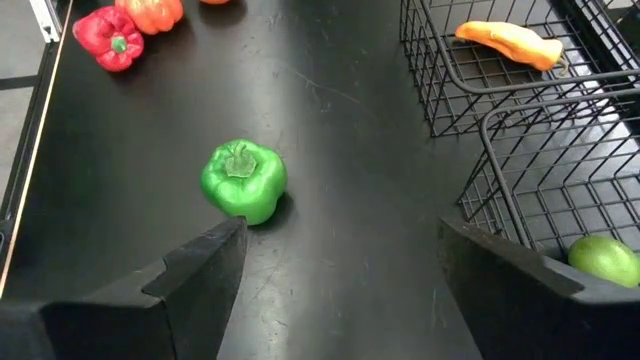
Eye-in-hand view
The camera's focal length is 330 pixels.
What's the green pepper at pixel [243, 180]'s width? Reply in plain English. 0.070 m or so.
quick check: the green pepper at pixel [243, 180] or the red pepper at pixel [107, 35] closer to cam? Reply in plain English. I'd say the green pepper.
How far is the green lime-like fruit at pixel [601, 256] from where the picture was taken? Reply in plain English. Close to 0.276 m.
